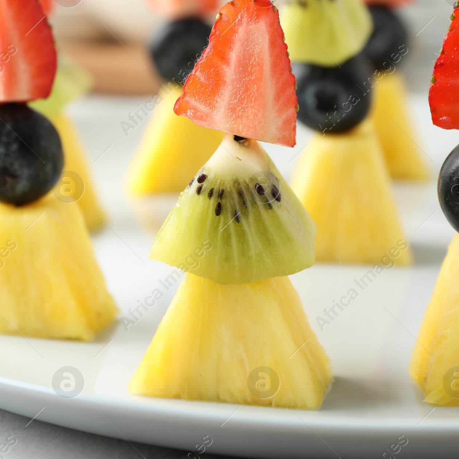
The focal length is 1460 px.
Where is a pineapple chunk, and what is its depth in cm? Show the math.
Position in the image: (236, 347)
Endpoints: (150, 343), (325, 354)
Size in the image = sqrt((325 - 150)^2 + (354 - 343)^2) = 175 px
True size: about 2.9 cm
Distance = focal length * true size / size in the image = 1460 * 2.9 / 175 = 24.2 cm
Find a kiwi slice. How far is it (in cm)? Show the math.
Position in the image: (238, 219)
Endpoints: (157, 235), (305, 211)
Size in the image = sqrt((305 - 157)^2 + (235 - 211)^2) = 150 px
True size: about 2.5 cm
Distance = focal length * true size / size in the image = 1460 * 2.5 / 150 = 24.3 cm
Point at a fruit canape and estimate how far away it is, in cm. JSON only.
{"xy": [239, 197], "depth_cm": 24.5}
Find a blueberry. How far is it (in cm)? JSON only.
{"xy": [11, 153], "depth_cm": 26.9}
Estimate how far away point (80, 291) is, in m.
0.271
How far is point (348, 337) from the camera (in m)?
0.268
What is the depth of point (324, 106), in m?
0.318
